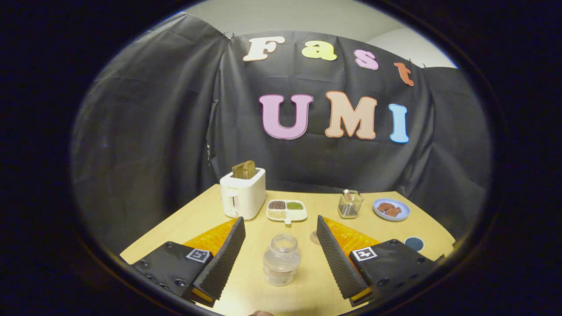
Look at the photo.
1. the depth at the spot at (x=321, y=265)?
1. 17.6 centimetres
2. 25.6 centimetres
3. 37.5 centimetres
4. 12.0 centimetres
2
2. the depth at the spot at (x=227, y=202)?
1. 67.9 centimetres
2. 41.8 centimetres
2
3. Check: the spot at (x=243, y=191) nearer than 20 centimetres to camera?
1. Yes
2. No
2
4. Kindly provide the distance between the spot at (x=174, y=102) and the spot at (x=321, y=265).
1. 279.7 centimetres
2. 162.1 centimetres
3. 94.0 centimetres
3
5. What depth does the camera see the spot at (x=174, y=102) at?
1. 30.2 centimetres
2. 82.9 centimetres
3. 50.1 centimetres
3
